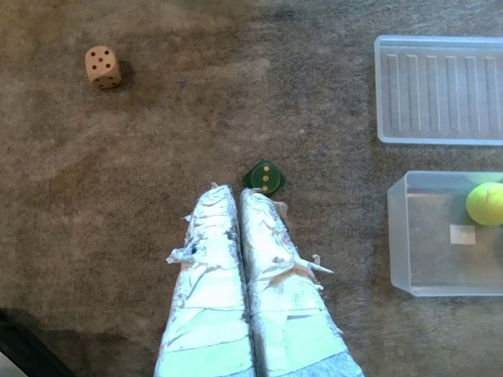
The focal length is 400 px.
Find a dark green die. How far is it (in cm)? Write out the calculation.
Location: (265, 178)
Edges: (252, 167), (275, 191)
Size in the image = √((275 - 252)² + (191 - 167)²) = 33 px
Real size ≈ 5.1 cm
Distance from the camera = focal length × real size / size in the image = 400 × 5.1 / 33 = 61.8 cm
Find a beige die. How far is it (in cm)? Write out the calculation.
Location: (103, 67)
Edges: (86, 70), (119, 64)
Size in the image = √((119 - 86)² + (70 - 64)²) = 34 px
Real size ≈ 5.4 cm
Distance from the camera = focal length × real size / size in the image = 400 × 5.4 / 34 = 63.5 cm
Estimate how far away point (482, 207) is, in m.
0.602
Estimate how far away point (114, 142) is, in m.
0.667
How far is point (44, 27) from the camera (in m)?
0.689
